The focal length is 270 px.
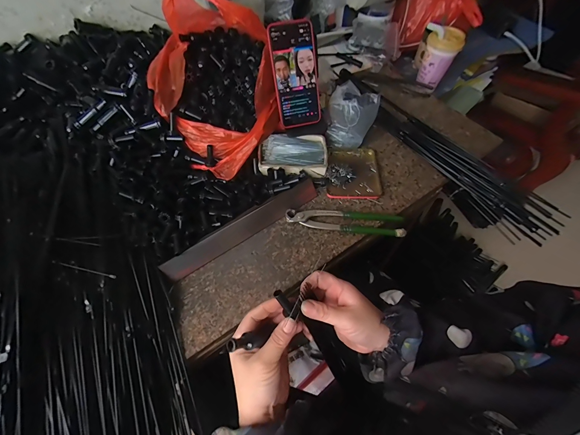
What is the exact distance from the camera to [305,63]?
0.473 metres

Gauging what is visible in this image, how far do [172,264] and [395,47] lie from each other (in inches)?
30.16

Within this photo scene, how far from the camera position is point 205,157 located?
481mm

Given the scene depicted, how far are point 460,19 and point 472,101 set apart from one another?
1.000 feet

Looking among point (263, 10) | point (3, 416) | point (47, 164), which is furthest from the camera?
point (263, 10)

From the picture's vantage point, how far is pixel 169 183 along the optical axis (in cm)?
45.8

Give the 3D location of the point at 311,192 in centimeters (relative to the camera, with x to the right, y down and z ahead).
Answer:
(4.0, -4.7, 50.3)

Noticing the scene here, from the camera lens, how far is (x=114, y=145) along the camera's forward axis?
0.435 meters

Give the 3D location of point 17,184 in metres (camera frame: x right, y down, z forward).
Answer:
(-0.380, -0.046, 0.383)

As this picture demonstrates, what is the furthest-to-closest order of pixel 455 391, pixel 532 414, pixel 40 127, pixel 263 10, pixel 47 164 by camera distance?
pixel 263 10
pixel 40 127
pixel 47 164
pixel 455 391
pixel 532 414

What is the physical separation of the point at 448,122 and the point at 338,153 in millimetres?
263

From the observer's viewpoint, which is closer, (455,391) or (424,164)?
(455,391)

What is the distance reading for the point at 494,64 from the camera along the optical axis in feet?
3.299

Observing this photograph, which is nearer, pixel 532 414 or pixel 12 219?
pixel 532 414

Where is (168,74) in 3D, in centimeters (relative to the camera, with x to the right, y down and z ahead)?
(-21.4, -25.2, 48.3)

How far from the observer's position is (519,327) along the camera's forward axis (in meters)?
0.296

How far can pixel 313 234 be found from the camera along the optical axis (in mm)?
468

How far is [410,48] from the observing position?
0.796 meters

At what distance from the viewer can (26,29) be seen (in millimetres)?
529

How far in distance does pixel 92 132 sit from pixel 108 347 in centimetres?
34.2

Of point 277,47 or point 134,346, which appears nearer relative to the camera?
point 134,346

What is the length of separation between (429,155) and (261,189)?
336mm

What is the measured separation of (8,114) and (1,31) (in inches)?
6.39
